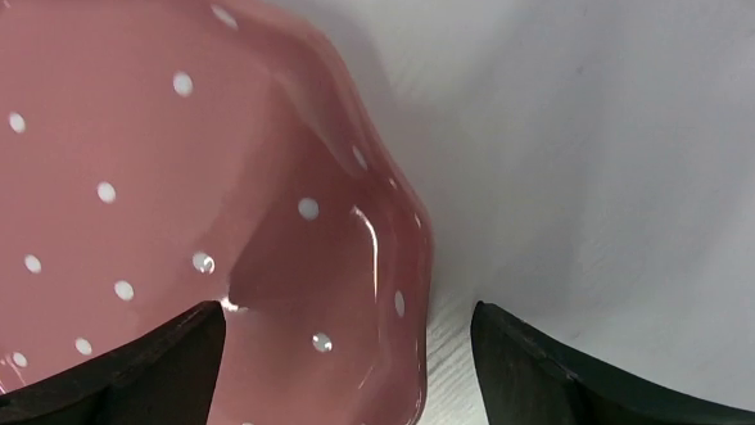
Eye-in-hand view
<question>Work out how far left or right the plate seen at (159,145) is from the claw.</question>
<answer>5.4 cm left</answer>
<question>What is the remaining forward travel for the fingers to reach the plate seen at (159,145)?</question>
<answer>3.5 cm</answer>
